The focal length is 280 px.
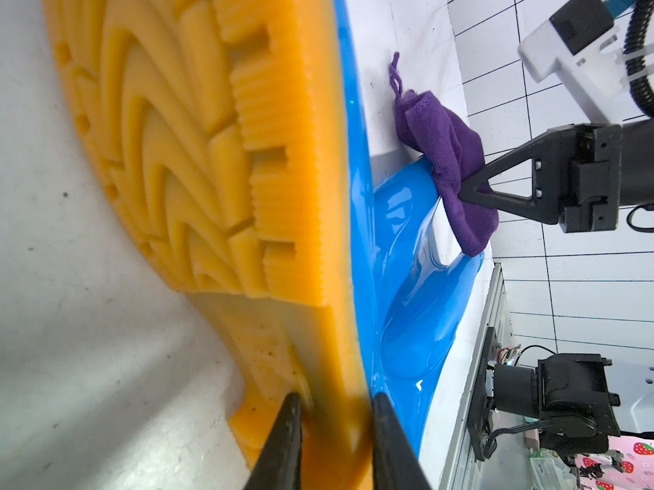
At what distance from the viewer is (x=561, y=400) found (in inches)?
13.68

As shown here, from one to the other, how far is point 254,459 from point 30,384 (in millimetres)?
80

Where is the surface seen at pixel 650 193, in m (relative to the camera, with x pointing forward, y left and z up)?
(0.192, -0.218, 0.033)

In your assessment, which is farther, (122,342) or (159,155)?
(122,342)

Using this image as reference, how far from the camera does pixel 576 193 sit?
0.674ft

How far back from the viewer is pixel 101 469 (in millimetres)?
84

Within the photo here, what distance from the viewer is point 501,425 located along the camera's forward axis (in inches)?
16.90

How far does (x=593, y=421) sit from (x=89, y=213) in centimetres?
49.7

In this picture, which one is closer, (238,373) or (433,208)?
(238,373)

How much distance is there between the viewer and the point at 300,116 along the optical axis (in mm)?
47

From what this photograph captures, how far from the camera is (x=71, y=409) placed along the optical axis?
0.261 feet

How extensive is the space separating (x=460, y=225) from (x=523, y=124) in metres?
0.419

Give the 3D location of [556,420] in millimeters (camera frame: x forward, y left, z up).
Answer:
(351, -281, -202)

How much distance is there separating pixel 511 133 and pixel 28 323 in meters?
0.673

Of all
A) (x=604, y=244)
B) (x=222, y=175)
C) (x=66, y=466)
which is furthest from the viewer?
(x=604, y=244)

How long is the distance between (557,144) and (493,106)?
1.314ft

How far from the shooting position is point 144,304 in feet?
0.313

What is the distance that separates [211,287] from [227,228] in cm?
2.5

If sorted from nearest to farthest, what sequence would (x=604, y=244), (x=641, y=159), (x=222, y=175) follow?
(x=222, y=175)
(x=641, y=159)
(x=604, y=244)

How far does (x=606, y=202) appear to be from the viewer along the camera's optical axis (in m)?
0.195

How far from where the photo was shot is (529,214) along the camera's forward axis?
0.774 feet

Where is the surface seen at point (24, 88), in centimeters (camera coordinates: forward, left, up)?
(7.5, 8.1, 3.9)

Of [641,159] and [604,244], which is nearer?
[641,159]
